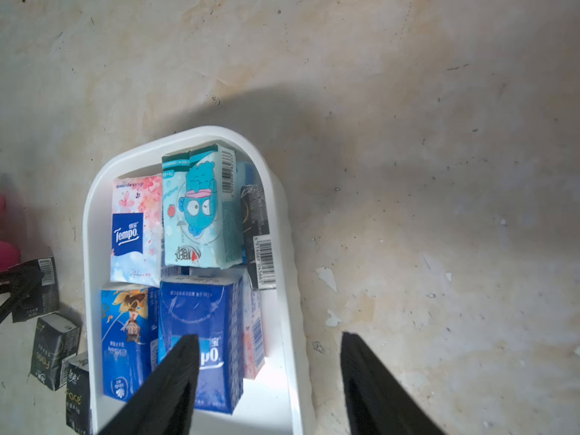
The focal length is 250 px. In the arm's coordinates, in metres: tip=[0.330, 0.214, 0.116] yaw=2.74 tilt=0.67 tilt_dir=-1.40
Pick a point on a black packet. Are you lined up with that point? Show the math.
Black packet: at (57, 334)
Spot straight below the gripper: (291, 315)
Error right in the image ≈ -0.271 m
Error up in the image ≈ -0.065 m
Image right, in the arm's axes = (cos(yaw), sin(yaw)) = (cos(2.74), sin(2.74)) = (-0.920, 0.391)
Image up, in the arm's axes = (-sin(yaw), cos(yaw)) = (-0.391, -0.920)
Move = error right × image right + error up × image up = -0.271 × (-0.920, 0.391) + (-0.065) × (-0.391, -0.920) = (0.275, -0.046) m
Goal = tip + move = (0.330, 0.214) + (0.275, -0.046) = (0.605, 0.168) m
Distance to move = √(0.275² + (-0.046)²) = 0.279 m
Lined up (within 0.02 m)? 0.279 ≥ 0.02, so no
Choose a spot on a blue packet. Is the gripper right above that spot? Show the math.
Blue packet: at (129, 308)
Spot straight below the gripper: (291, 315)
Error right in the image ≈ -0.117 m
Error up in the image ≈ -0.009 m, ignoring height (the point only appears above the landing spot because of the viewpoint)
Image right, in the arm's axes = (cos(yaw), sin(yaw)) = (cos(2.74), sin(2.74)) = (-0.920, 0.391)
Image up, in the arm's axes = (-sin(yaw), cos(yaw)) = (-0.391, -0.920)
Move = error right × image right + error up × image up = -0.117 × (-0.920, 0.391) + (-0.009) × (-0.391, -0.920) = (0.111, -0.037) m
Goal = tip + move = (0.330, 0.214) + (0.111, -0.037) = (0.441, 0.177) m
Distance to move = √(0.111² + (-0.037)²) = 0.117 m
Lined up (within 0.02 m)? 0.117 ≥ 0.02, so no
